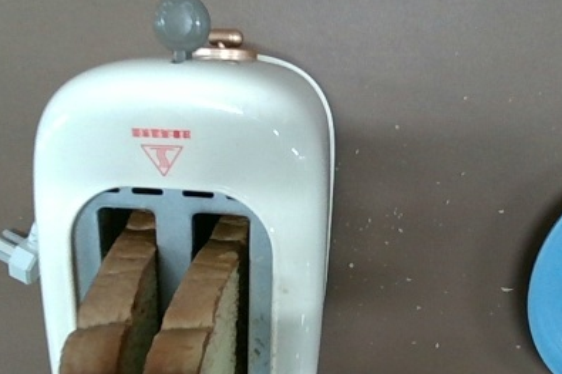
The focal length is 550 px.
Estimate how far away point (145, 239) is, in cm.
24.6
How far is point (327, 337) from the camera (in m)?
0.431
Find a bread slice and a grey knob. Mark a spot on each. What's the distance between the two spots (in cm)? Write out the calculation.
Bread slice: at (188, 373), depth: about 18.6 cm
Grey knob: at (182, 17), depth: about 22.3 cm
Offset in the image plane: about 13.6 cm
Depth offset = 22.3 - 18.6 = 3.7 cm
Total distance = sqrt(offset in the image plane^2 + depth offset^2) = sqrt(13.6^2 + 3.7^2) = 14.1 cm
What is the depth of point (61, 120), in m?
0.223
